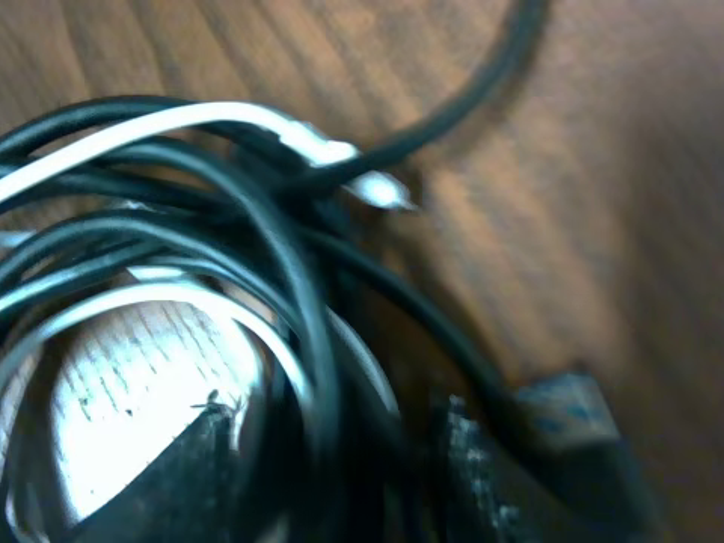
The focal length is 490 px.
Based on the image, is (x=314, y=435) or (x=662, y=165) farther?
(x=662, y=165)

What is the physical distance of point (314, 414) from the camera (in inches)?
3.39

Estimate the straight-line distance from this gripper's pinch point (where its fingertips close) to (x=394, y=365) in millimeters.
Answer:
23

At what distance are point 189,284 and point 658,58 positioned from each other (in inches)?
4.48

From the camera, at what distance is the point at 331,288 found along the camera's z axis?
0.099m

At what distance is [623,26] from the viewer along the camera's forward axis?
0.114 m

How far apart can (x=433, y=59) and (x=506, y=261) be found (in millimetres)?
49

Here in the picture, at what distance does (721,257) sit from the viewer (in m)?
0.107

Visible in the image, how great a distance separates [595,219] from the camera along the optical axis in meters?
0.109

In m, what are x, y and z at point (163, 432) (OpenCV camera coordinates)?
(-0.044, 0.036, 0.106)

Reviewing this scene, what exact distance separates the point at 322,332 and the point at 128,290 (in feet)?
0.153

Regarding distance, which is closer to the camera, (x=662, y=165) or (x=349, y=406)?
(x=349, y=406)

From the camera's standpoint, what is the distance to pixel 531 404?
0.103 m

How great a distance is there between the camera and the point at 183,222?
0.094 m

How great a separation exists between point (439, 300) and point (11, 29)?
0.129 meters

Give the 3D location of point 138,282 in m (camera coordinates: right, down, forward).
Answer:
(-0.049, 0.002, 0.102)

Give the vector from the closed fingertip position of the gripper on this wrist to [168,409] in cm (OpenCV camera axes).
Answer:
(-3.5, -0.3, 1.2)

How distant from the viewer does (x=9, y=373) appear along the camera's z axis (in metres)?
0.103

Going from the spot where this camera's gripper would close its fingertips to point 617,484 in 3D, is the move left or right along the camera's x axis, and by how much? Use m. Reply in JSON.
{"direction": "right", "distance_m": 0.059}

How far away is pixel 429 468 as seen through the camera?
0.324 feet

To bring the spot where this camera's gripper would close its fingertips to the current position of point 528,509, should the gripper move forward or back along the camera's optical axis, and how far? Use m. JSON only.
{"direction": "back", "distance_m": 0.031}

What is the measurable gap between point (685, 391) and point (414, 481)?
0.059 meters

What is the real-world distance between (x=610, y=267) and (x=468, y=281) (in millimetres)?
30

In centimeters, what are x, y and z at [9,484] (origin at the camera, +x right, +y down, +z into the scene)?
(-8.1, 4.9, 10.5)

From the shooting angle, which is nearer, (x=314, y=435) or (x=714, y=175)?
(x=314, y=435)
